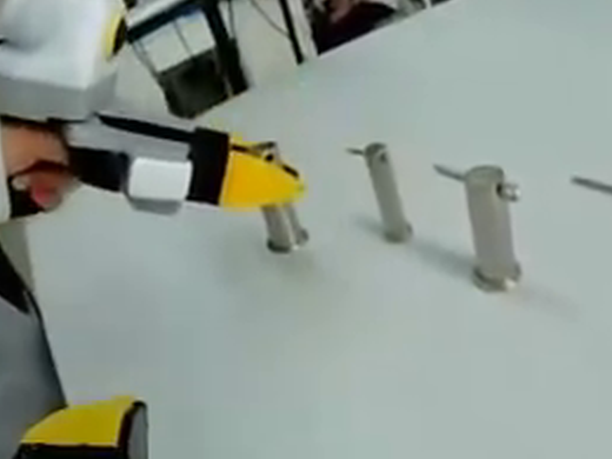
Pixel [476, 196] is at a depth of 222 millimetres.
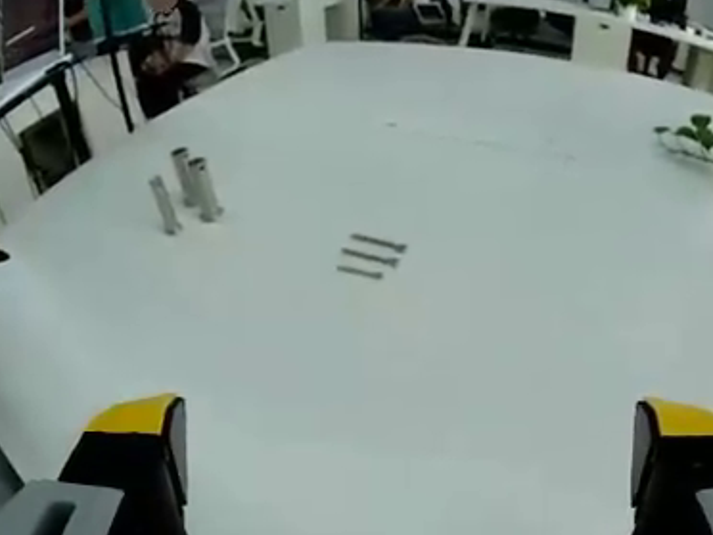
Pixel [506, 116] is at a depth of 562 millimetres.
